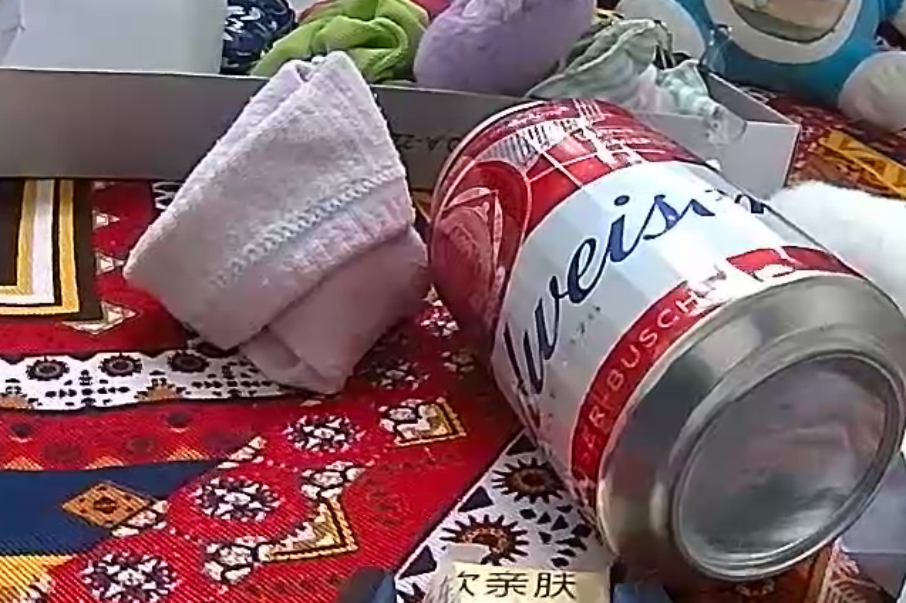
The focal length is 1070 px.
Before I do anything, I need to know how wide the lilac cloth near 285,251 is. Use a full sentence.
For the lilac cloth near 285,251, the width is 5.8 cm.
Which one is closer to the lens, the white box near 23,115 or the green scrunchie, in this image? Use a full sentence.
Comparing the white box near 23,115 and the green scrunchie, the smaller distance from the camera belongs to the white box.
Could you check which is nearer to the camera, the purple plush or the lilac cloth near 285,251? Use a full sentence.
Looking at the purple plush and the lilac cloth near 285,251, what sits nearer the lens is the lilac cloth.
